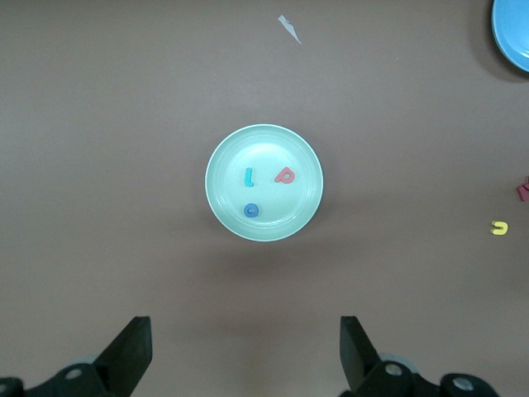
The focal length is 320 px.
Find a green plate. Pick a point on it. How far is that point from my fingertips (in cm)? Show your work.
Where the fingertips would meet: at (246, 323), depth ~ 16.4 cm
Green plate: at (263, 173), depth ~ 55.3 cm
Forward = object depth - fingertip depth = 55.3 - 16.4 = 38.9 cm
Right of the fingertips ~ 0.4 cm
Down from the fingertips ~ -11.2 cm
Distance = sqrt(forward**2 + right**2 + down**2) = sqrt(38.9**2 + 0.4**2 + (-11.2)**2) = 40.5 cm
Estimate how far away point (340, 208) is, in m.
0.57
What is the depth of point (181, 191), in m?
0.57
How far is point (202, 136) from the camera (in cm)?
55.0
